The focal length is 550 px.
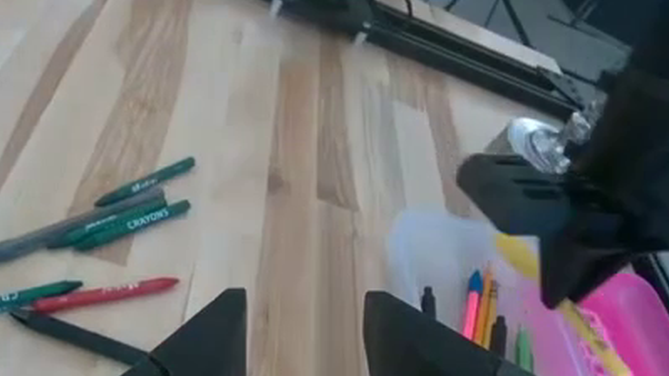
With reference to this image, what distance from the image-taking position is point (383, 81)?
62.9 centimetres

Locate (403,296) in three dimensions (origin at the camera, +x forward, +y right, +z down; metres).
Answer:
(0.421, 0.051, 0.083)

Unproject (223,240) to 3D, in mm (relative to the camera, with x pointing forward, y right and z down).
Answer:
(377, -78, 37)

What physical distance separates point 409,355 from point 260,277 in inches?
11.69

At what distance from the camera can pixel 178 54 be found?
1.625 ft

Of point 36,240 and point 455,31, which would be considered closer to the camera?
point 36,240

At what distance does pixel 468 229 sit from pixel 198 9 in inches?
13.67

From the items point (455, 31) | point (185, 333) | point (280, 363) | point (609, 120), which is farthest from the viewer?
point (455, 31)

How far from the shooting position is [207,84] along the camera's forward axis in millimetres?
486

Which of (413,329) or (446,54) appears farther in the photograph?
(446,54)

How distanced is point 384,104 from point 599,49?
3944mm

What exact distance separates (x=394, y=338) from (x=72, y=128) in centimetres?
36.1

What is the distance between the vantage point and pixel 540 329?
436mm

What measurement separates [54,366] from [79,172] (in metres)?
0.14

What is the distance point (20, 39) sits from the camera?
0.41 meters

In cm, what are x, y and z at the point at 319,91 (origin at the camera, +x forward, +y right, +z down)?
(55.9, -1.7, -9.7)

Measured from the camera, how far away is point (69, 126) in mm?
380

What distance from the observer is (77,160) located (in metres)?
0.36

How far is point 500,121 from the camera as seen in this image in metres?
0.69

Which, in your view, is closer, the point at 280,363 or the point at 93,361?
the point at 93,361

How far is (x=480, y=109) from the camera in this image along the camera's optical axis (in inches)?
27.04

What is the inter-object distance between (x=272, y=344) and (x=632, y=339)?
344mm

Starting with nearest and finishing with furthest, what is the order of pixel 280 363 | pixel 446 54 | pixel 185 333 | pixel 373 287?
pixel 185 333 → pixel 280 363 → pixel 373 287 → pixel 446 54
